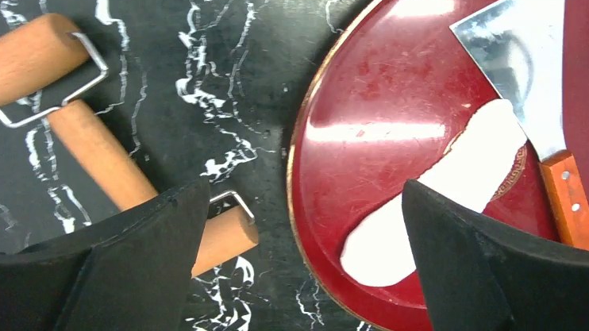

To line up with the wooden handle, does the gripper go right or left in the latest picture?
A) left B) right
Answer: B) right
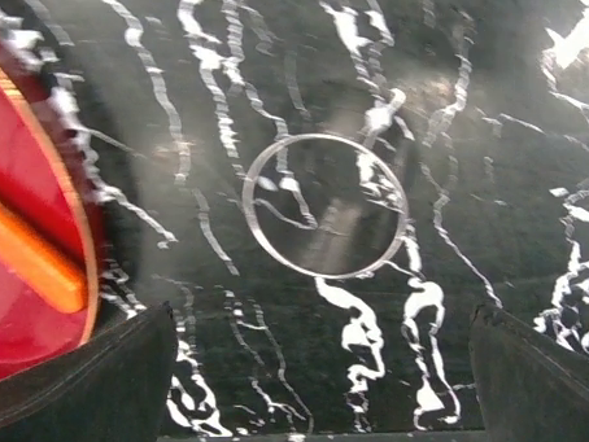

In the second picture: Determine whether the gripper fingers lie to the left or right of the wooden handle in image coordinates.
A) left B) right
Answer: B) right
